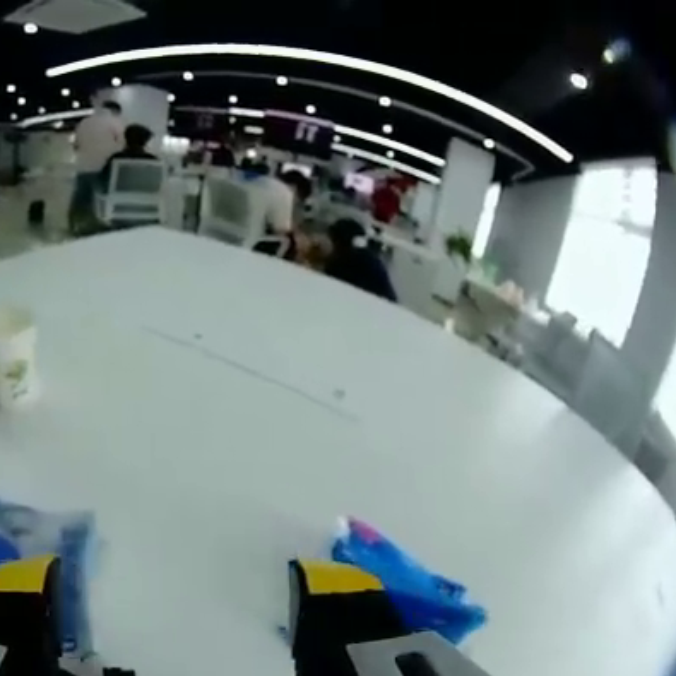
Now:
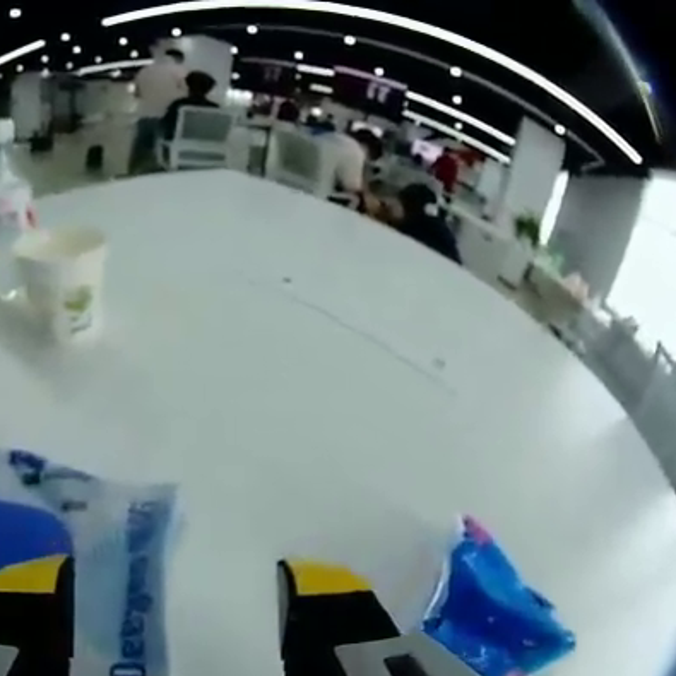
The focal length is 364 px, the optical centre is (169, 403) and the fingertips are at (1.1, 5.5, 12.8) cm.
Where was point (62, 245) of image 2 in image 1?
out of view
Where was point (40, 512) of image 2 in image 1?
out of view
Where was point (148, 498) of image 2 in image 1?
[73, 524]
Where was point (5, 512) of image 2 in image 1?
out of view
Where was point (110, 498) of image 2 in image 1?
[47, 525]
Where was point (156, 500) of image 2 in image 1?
[79, 525]
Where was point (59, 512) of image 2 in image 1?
[10, 537]
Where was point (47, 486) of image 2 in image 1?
[0, 519]
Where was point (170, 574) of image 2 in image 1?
[92, 578]
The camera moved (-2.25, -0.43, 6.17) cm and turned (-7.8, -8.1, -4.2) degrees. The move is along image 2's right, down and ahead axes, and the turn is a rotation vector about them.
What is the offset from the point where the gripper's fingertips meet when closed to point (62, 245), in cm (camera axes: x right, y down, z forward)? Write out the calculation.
Same point in image 1: out of view, so can't triangulate
Estimated depth ≈ 25.6 cm
Right of the camera ≈ -8.3 cm
Down from the camera ≈ -12.3 cm
From the fingertips = (right, down, depth) - fingertips = (-8.3, -12.3, 25.6) - (1.1, 5.5, 12.8) = (-9.4, -17.8, 12.8) cm
Would closing now pinch that exact spot? no
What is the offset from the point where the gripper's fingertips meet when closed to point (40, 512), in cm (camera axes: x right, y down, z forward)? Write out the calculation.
Same point in image 1: out of view, so can't triangulate
Estimated depth ≈ 17.0 cm
Right of the camera ≈ -6.5 cm
Down from the camera ≈ 5.5 cm
From the fingertips = (right, down, depth) - fingertips = (-6.5, 5.5, 17.0) - (1.1, 5.5, 12.8) = (-7.6, 0.0, 4.2) cm
Would closing now pinch that exact spot? no
